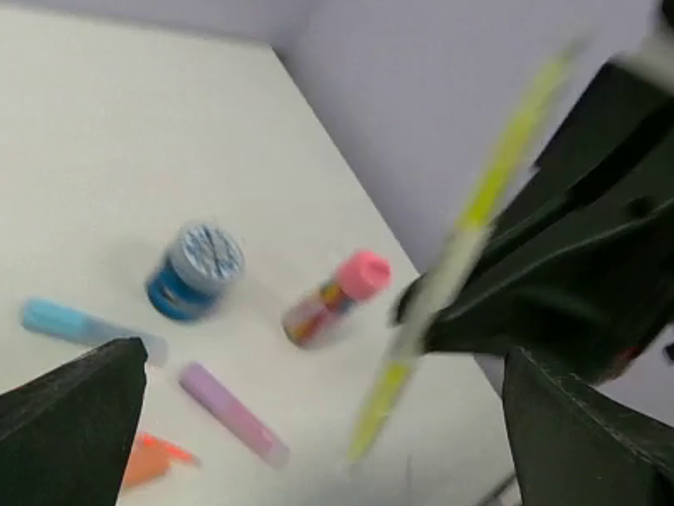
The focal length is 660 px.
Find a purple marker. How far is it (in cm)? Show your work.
Position in the image: (202, 387)
Endpoints: (184, 368), (285, 465)
Apparent size = sqrt((285 - 184)**2 + (465 - 368)**2) = 140 px
Actual size ~ 12.4 cm
Distance = focal length * actual size / apparent size = 660 * 12.4 / 140 = 58.5 cm
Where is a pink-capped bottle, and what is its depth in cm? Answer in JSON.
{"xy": [363, 274], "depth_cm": 60.9}
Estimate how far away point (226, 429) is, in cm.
57.0
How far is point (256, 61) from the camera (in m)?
0.96
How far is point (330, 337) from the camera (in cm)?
72.1
